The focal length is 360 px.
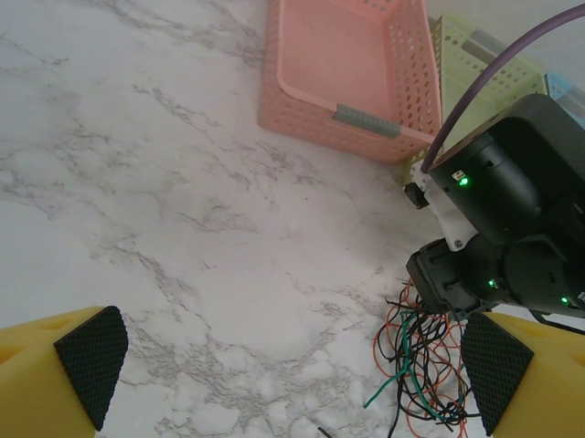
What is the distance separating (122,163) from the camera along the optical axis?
0.338 metres

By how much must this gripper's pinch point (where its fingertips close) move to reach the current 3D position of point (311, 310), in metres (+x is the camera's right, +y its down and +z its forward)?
(0.020, 0.065, 0.270)

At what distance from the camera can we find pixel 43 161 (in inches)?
12.26

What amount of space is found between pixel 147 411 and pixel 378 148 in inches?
14.14

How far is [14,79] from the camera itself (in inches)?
12.75

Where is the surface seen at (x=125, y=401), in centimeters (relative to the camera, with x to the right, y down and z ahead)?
(-13.0, 14.4, 27.8)

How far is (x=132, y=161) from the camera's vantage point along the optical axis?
0.343 metres

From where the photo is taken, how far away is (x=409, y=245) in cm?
44.4

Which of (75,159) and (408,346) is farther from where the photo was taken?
(408,346)

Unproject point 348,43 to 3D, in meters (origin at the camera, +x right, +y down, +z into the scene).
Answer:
(0.085, -0.257, 0.521)

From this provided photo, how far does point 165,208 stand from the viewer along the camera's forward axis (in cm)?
34.0

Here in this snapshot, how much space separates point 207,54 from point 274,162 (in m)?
0.155

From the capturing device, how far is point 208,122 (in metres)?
0.389

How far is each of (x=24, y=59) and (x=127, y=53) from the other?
0.093 m

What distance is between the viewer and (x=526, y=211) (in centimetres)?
18.5

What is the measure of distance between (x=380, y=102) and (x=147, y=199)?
34.5 cm

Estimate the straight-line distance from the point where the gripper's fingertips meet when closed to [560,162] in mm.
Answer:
157

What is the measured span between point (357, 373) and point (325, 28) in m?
0.458

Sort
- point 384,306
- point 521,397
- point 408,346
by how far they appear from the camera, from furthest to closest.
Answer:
point 384,306 > point 408,346 > point 521,397

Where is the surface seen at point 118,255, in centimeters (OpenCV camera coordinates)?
(-15.1, 3.2, 31.1)

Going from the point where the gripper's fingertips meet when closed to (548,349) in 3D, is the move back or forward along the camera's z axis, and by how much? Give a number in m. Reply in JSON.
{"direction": "back", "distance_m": 0.025}

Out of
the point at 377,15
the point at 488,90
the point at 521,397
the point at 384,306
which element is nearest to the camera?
the point at 521,397

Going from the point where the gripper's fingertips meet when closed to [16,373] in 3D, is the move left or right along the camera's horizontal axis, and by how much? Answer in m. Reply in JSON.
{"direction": "left", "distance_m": 0.049}

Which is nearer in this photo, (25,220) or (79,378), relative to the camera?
(79,378)

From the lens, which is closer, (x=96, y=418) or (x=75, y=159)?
(x=96, y=418)

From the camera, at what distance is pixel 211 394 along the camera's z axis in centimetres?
30.3

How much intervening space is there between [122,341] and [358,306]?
323mm
